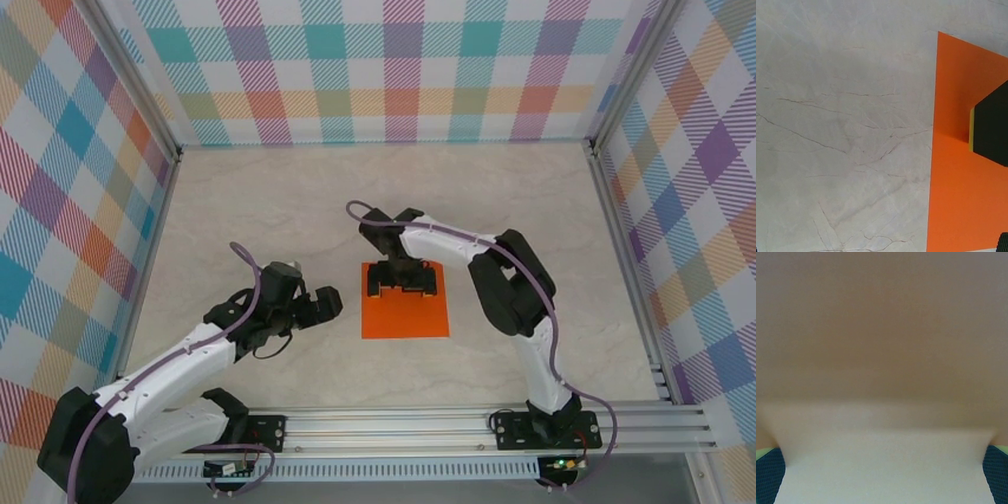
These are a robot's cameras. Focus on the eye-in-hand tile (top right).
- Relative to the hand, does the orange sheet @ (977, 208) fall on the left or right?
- Right, judging by the image.
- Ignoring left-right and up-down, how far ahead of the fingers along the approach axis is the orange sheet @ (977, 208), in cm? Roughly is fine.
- About 11 cm.
